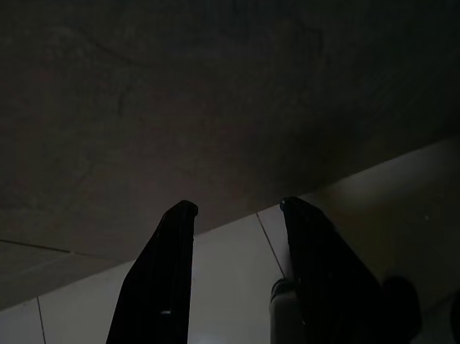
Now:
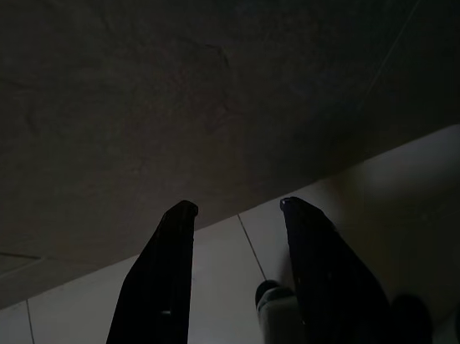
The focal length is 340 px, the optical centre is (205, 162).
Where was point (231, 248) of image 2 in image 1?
[249, 246]
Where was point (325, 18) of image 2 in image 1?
[409, 12]
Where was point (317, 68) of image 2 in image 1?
[382, 64]
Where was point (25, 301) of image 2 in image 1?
[36, 298]
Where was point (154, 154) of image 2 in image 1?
[210, 147]
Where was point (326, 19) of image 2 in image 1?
[409, 13]
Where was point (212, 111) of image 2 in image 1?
[278, 104]
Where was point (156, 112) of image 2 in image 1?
[229, 102]
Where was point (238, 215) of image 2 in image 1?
[257, 213]
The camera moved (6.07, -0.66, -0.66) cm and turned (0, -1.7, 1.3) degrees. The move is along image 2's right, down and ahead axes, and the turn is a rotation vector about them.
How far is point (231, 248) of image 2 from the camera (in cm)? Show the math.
In image 1: (249, 246)
Lens distortion: small
Without the rotation = (249, 246) rotated by (0, 1.7, -1.3) degrees = (261, 245)
Disparity in x = 261 − 231 = 30 px
Pixels from centre = 261 − 205 = 56 px
Depth = (focal length × move right − pixels from centre × move ahead) / disparity = (340 × 6.07 − 56 × (-0.66)) / 30 = (2063.8 − (-36.96)) / 30 = 2100.76 / 30 = 70.0 cm
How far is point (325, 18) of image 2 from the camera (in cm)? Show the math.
In image 1: (409, 12)
Lens distortion: small
Without the rotation = (409, 12) rotated by (0, 1.7, -1.3) degrees = (419, 4)
Disparity in x = 419 − 325 = 94 px
Pixels from centre = 419 − 205 = 214 px
Depth = (focal length × move right − pixels from centre × move ahead) / disparity = (340 × 6.07 − 214 × (-0.66)) / 94 = (2063.8 − (-141.24)) / 94 = 2205.04 / 94 = 23.5 cm
